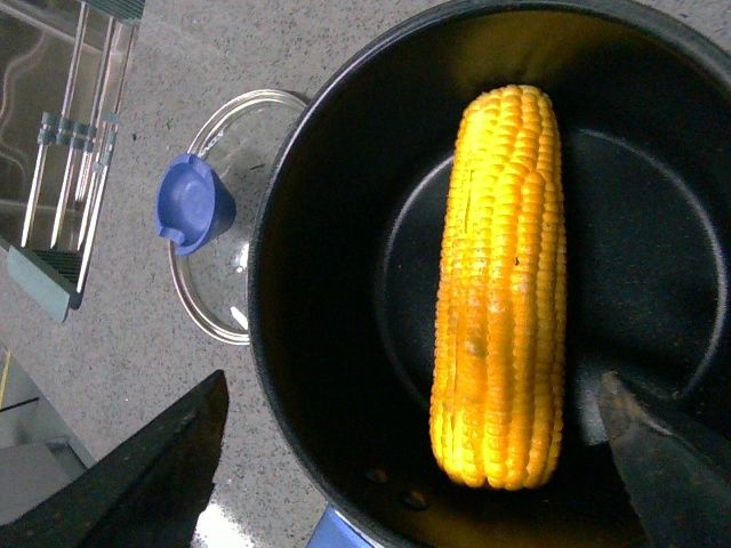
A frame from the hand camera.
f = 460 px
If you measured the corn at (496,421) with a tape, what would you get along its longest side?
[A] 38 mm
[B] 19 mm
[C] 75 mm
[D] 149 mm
[D]
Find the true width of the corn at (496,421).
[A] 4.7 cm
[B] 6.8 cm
[A]
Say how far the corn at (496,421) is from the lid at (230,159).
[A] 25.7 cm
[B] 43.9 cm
[A]
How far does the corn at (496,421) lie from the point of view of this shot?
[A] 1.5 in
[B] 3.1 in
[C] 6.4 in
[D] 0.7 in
[C]
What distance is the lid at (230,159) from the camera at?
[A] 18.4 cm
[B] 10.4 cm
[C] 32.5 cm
[C]
